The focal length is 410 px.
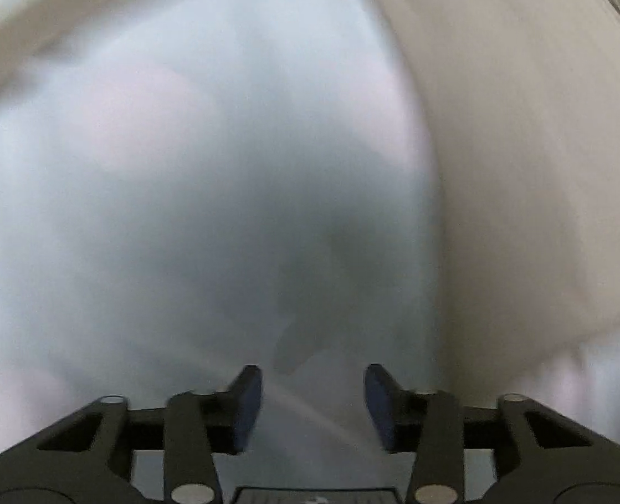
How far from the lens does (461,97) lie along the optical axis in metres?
0.24

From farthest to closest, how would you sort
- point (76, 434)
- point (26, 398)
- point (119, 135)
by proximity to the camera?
point (119, 135), point (26, 398), point (76, 434)

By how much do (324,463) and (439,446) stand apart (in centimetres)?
10.9

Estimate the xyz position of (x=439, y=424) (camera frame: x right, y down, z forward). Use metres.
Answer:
(0.029, 0.038, 0.082)

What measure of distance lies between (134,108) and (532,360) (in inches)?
10.09

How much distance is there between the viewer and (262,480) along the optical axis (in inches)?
6.27

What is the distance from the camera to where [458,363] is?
0.19m

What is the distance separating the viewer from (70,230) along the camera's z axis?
17.6 centimetres

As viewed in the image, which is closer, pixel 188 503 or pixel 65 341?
pixel 188 503

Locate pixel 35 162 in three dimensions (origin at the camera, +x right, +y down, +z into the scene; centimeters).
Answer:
(-14.7, -5.0, 18.2)

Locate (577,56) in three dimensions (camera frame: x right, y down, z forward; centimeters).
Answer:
(24.6, -18.7, 29.2)

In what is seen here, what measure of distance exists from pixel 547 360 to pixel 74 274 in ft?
0.82

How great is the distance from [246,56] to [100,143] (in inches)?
3.83

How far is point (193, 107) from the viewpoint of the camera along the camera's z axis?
0.676ft

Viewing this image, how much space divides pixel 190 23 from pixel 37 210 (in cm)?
14.6

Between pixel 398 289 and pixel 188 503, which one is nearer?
pixel 188 503

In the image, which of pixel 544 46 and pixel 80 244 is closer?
pixel 80 244

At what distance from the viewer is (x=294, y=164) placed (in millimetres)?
205

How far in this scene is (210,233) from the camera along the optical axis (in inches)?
7.38

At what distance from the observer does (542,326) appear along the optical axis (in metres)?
0.20

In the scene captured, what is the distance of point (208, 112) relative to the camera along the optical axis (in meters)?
0.21

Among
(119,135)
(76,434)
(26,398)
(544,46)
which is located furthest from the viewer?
(544,46)

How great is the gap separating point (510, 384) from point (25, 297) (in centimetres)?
24.8
